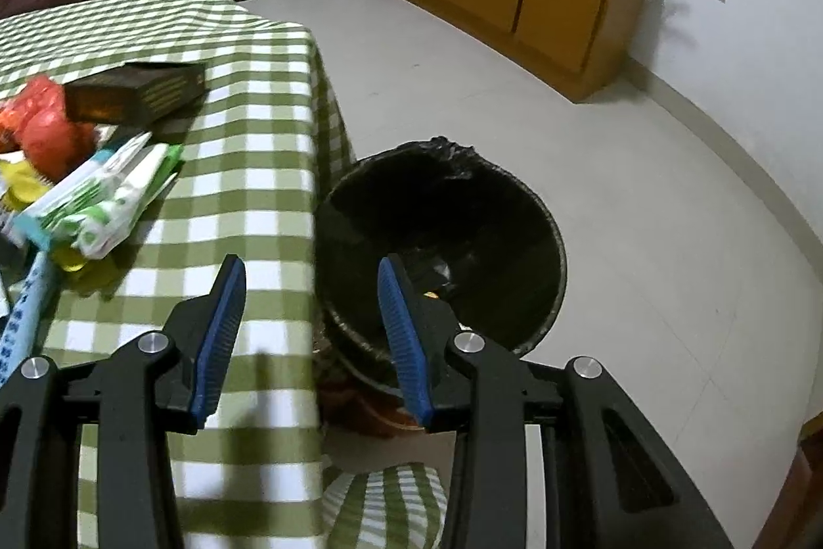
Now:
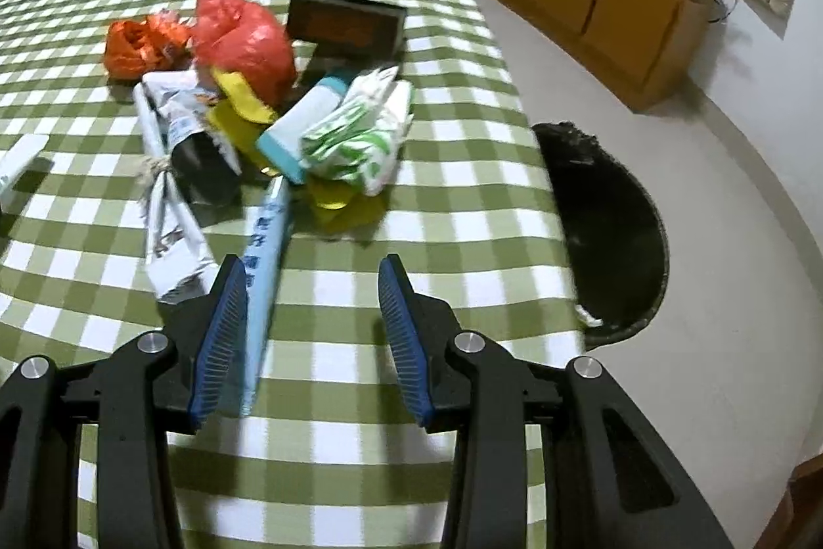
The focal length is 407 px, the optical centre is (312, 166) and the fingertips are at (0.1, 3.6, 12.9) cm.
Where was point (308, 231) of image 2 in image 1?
[70, 288]
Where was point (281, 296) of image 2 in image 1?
[45, 340]
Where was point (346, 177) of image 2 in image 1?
[73, 245]
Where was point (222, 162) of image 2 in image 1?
[5, 238]
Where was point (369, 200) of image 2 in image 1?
[101, 262]
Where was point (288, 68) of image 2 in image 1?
[76, 146]
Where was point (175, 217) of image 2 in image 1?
out of view
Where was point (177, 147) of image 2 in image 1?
out of view
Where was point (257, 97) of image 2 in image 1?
[42, 177]
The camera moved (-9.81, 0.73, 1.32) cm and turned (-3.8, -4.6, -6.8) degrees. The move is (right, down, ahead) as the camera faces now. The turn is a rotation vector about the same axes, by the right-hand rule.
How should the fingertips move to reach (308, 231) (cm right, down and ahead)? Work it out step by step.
In image 1: (70, 288)
Lens distortion: too large to triangulate
Depth ~ 14.7 cm
Right of the camera = (x - centre x) * depth / focal length = (308 - 312) * 14.7 / 407 = -0.1 cm
Down from the camera = (y - centre y) * depth / focal length = (231 - 166) * 14.7 / 407 = 2.3 cm
From the fingertips = (right, down, depth) - fingertips = (-0.1, 2.3, 14.7) - (0.1, 3.6, 12.9) = (-0.2, -1.3, 1.8) cm
Is that point where the fingertips would close? no
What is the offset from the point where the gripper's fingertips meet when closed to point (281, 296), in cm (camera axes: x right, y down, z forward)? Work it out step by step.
In image 1: (45, 340)
Lens distortion: too large to triangulate
Depth ~ 13.1 cm
Right of the camera = (x - centre x) * depth / focal length = (281 - 312) * 13.1 / 407 = -1.0 cm
Down from the camera = (y - centre y) * depth / focal length = (296 - 166) * 13.1 / 407 = 4.2 cm
From the fingertips = (right, down, depth) - fingertips = (-1.0, 4.2, 13.1) - (0.1, 3.6, 12.9) = (-1.1, 0.6, 0.2) cm
Is that point where the fingertips would close? yes
